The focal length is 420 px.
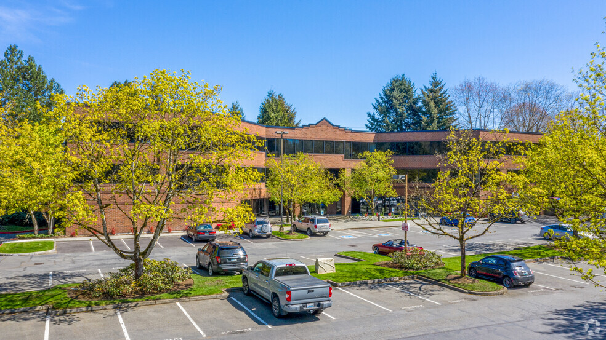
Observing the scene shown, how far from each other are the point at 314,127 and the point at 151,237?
25.6 metres

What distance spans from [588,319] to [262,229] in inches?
980

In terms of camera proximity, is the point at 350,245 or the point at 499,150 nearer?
the point at 499,150

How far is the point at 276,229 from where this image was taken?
1644 inches

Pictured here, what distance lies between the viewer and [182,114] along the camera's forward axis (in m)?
17.4

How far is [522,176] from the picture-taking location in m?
27.5

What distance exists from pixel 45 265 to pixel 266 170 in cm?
2975

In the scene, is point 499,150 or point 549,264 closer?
point 499,150

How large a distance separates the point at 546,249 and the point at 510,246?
2.87 metres

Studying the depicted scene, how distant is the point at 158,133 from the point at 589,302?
19.2 meters

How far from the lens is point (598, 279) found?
2155 cm

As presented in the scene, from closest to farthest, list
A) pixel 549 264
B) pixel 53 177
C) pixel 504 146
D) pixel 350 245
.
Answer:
pixel 53 177 → pixel 549 264 → pixel 350 245 → pixel 504 146

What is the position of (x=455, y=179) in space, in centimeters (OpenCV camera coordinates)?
(759, 46, 2086)

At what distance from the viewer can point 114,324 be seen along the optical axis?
13680mm

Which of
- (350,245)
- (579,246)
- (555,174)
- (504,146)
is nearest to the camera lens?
(579,246)

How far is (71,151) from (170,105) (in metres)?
4.33

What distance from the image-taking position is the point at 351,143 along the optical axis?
56281mm

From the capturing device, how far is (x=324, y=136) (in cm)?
5434

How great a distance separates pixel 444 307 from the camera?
1669 centimetres

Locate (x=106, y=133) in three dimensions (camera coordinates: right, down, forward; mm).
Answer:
(-7710, -1424, 16422)

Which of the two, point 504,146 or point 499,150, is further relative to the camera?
point 504,146

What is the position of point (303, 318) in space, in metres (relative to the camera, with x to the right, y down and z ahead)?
(0.01, 5.24, 14.74)

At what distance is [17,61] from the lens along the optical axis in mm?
55125
